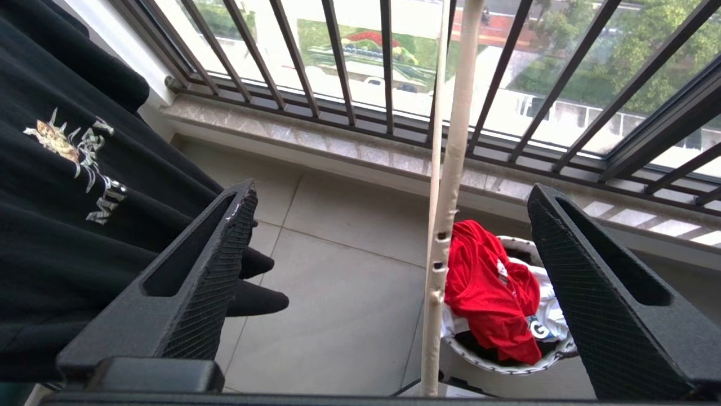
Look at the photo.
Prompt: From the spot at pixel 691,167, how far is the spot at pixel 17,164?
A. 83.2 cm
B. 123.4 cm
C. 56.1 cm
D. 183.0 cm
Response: B

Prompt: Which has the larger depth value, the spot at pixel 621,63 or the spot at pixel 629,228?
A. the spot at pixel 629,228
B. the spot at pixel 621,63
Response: A

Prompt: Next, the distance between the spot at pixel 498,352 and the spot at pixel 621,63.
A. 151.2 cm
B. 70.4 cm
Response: B

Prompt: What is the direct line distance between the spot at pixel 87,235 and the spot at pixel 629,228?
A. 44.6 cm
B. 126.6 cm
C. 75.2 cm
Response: B

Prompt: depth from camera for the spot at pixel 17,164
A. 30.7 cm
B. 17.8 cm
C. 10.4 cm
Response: A

